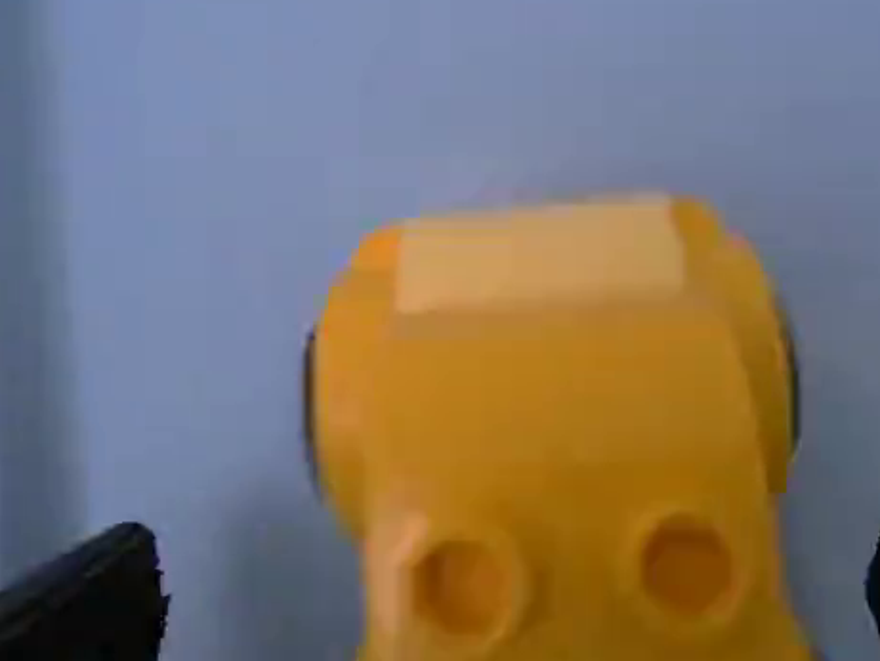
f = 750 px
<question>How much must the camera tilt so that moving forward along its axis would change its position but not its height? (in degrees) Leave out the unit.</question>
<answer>79</answer>
